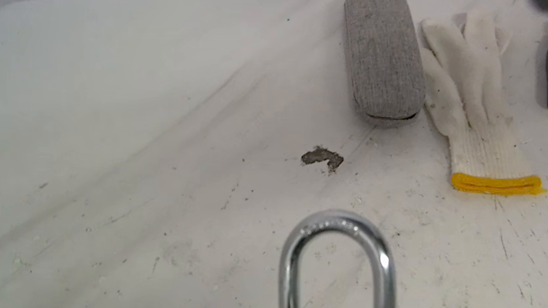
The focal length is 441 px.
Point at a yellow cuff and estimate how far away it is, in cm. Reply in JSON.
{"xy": [497, 186], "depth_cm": 32.4}
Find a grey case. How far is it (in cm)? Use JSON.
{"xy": [382, 52], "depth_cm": 35.8}
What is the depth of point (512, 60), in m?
0.426
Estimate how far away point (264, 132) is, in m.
0.349
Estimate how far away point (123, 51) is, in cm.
39.3
